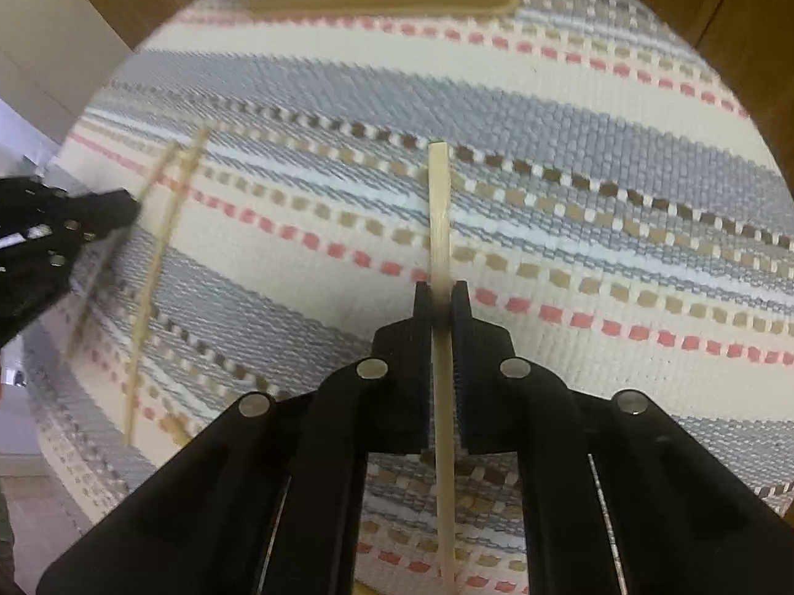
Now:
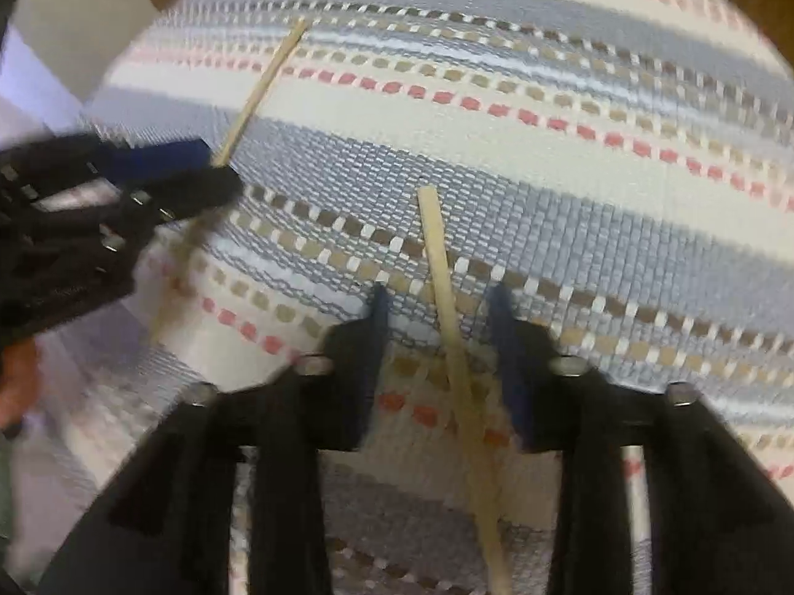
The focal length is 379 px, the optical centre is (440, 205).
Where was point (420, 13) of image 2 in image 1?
[321, 122]
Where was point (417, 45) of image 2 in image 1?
[314, 173]
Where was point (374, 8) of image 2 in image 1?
[276, 113]
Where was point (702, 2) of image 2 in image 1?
[671, 71]
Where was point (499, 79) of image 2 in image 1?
[396, 226]
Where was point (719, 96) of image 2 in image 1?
[669, 220]
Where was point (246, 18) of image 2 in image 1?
[164, 112]
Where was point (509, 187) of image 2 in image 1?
hidden
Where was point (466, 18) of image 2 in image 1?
[369, 130]
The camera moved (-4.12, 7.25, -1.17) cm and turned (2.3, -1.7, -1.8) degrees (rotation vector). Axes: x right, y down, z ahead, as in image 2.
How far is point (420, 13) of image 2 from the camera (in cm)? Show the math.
Match in image 1: (321, 122)
Lens distortion: too large to triangulate
Depth ≈ 19.3 cm
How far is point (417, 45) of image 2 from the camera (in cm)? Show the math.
Match in image 1: (314, 173)
Lens distortion: too large to triangulate
Depth ≈ 18.2 cm
